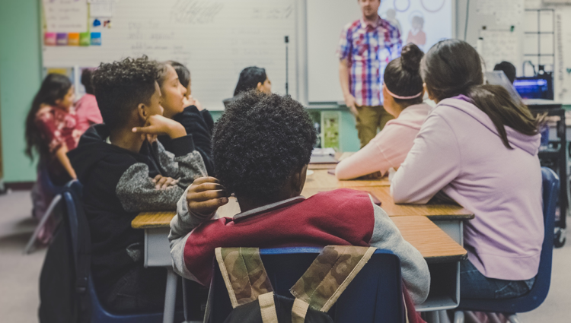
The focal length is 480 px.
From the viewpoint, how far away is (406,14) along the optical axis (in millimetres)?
4523

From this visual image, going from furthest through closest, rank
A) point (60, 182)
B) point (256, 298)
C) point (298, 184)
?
point (60, 182) → point (298, 184) → point (256, 298)

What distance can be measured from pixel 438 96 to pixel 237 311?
1143mm

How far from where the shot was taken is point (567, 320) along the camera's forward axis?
219cm

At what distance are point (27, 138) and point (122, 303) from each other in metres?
2.41

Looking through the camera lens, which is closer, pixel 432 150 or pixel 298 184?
pixel 298 184

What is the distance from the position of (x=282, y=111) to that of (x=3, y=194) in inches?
208

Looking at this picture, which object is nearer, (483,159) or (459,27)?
(483,159)

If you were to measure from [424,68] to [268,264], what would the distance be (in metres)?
1.10

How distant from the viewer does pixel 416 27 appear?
4555 millimetres

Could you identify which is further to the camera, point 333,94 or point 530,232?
point 333,94

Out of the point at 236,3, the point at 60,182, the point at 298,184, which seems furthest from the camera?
the point at 236,3

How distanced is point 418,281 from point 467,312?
1412mm

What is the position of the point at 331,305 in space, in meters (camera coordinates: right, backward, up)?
(0.07, -0.70, -0.21)

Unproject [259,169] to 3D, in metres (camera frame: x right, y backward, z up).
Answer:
(-0.04, -0.79, -0.01)

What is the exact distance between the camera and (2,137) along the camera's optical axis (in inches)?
204

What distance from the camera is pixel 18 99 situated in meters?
5.14

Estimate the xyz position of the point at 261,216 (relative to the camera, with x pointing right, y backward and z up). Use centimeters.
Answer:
(-4, -79, -9)

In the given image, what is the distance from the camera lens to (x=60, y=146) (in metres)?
3.28

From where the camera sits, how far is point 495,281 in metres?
1.41

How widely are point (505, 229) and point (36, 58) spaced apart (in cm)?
503

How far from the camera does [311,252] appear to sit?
707 millimetres

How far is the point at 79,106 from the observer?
345cm
